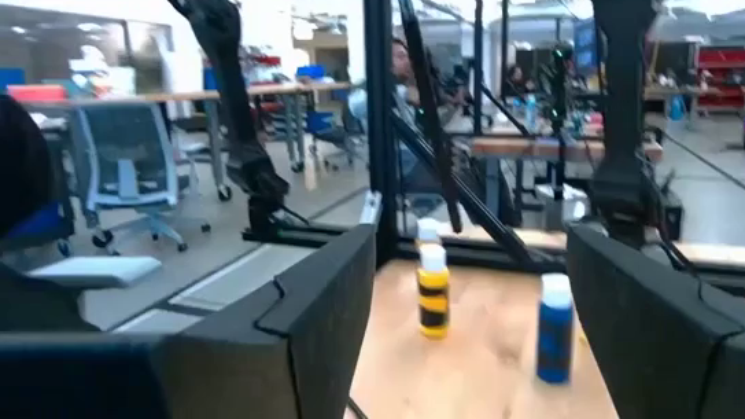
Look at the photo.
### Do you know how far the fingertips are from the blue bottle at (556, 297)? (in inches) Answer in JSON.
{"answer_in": 13.1}

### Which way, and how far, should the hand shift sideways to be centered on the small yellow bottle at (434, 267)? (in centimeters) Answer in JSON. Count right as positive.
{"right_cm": -1.1}

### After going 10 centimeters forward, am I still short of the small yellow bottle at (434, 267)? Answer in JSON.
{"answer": true}

